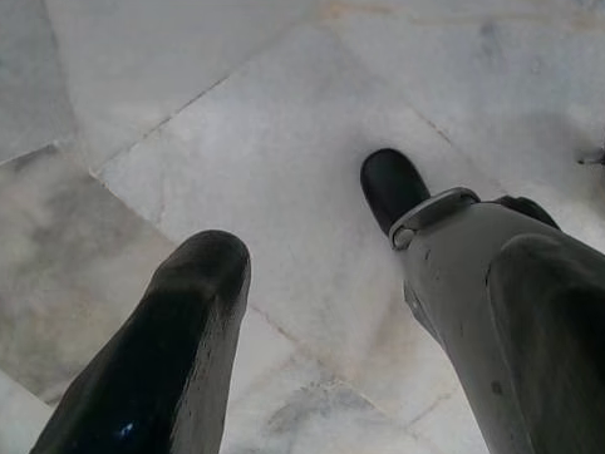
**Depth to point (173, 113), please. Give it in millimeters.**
597

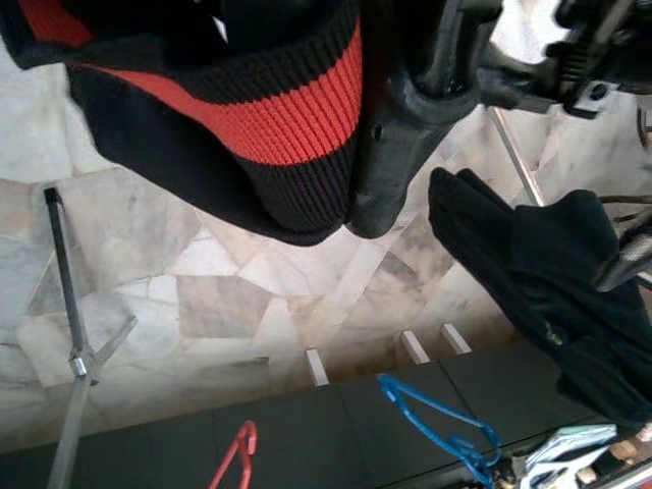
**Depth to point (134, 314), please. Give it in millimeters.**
1081

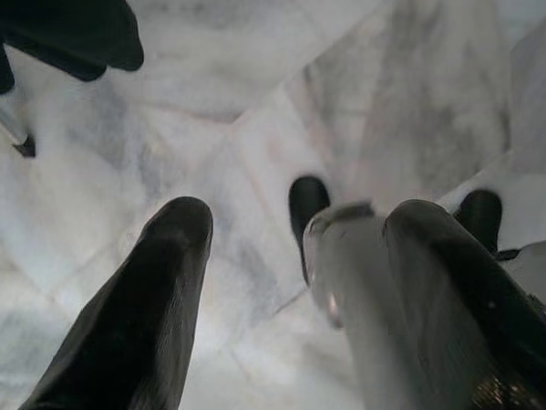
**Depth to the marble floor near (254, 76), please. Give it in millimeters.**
576

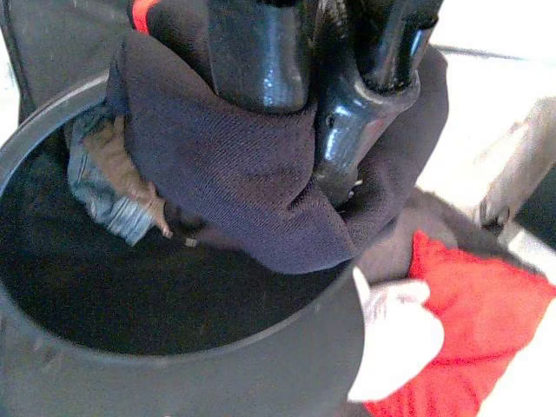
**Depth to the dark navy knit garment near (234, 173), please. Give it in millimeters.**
69

